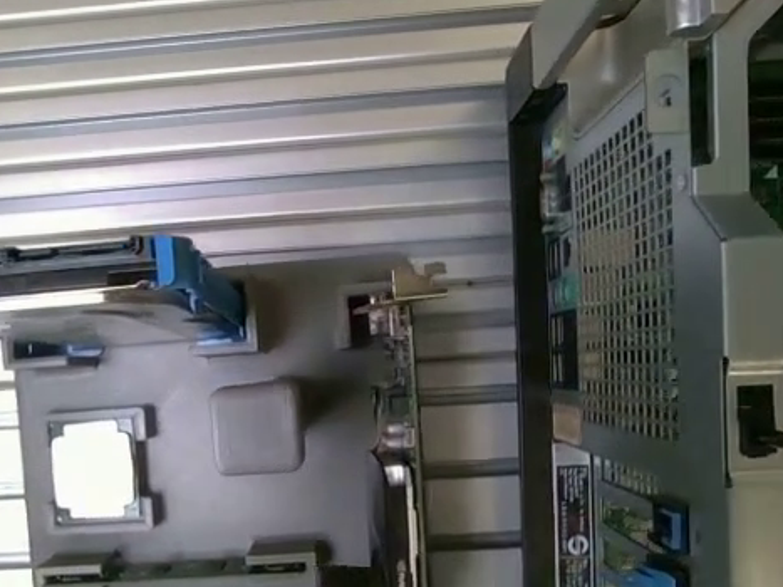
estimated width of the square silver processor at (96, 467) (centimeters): 4.7
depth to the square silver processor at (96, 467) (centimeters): 34.6
